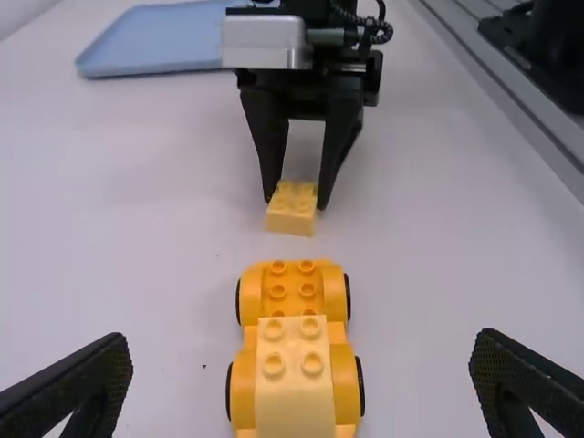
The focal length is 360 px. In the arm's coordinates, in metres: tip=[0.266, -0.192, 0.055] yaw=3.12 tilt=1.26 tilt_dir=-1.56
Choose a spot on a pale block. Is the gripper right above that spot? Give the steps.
Pale block: at (294, 378)
Going straight down, the gripper lands at: (317, 426)
Offset right in the picture ≈ -0.008 m
Offset up in the picture ≈ 0.017 m
Picture right, in the arm's axes = (cos(yaw), sin(yaw)) = (cos(3.12), sin(3.12)) = (-1.000, 0.022)
Picture up, in the arm's axes = (-sin(yaw), cos(yaw)) = (-0.022, -1.000)
Move = offset right * picture right + offset up * picture up = -0.008 * (-1.000, 0.022) + 0.017 * (-0.022, -1.000) = (0.008, -0.017) m
New position = tip + move = (0.266, -0.192) + (0.008, -0.017) = (0.274, -0.209) m
Distance to move = sqrt(0.008^2 + (-0.017)^2) = 0.019 m
Lined up (within 0.02 m)? 0.019 < 0.02, so yes
